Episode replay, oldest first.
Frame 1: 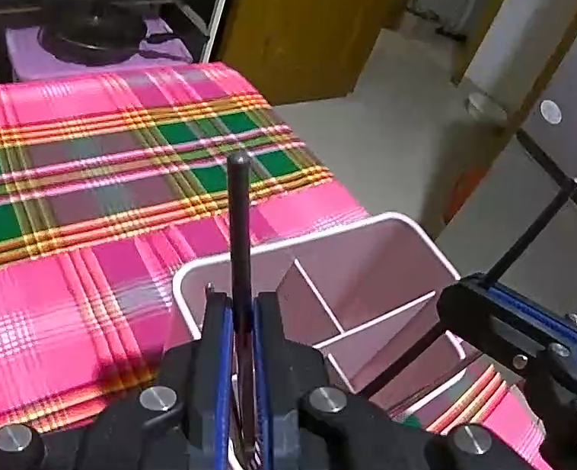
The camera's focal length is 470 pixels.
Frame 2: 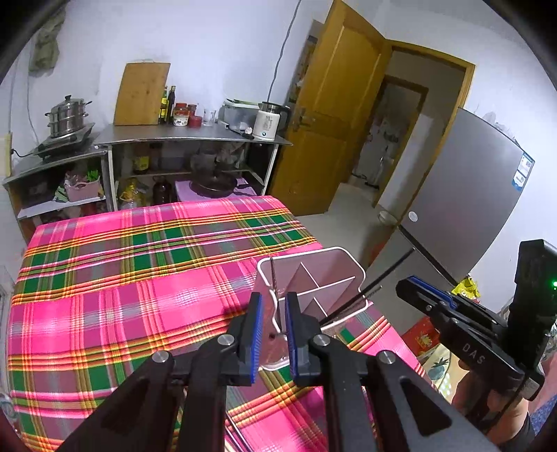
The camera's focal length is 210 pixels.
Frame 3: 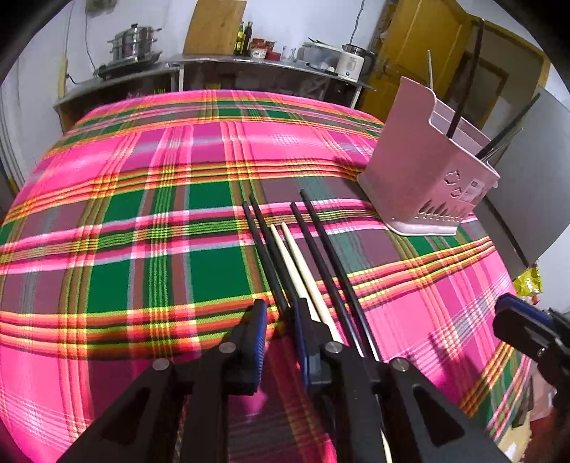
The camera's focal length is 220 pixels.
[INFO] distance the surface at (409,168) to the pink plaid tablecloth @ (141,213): 24 centimeters.
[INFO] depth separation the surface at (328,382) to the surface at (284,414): 3 centimeters.
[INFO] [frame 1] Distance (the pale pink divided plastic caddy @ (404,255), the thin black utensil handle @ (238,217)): 18 centimeters.
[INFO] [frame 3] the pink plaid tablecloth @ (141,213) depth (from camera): 15 centimeters.
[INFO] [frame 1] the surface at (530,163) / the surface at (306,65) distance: 109 centimeters.
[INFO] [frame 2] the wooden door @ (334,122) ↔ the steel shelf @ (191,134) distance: 111 centimeters.
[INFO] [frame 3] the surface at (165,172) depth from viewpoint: 18 centimeters.
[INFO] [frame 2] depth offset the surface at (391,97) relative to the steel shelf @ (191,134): 150 centimeters.
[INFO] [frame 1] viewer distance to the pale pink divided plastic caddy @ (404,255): 27 centimeters.
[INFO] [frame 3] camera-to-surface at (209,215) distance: 16 centimeters.
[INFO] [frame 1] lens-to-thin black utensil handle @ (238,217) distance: 11 centimeters.
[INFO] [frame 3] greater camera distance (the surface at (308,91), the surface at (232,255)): The surface at (308,91).
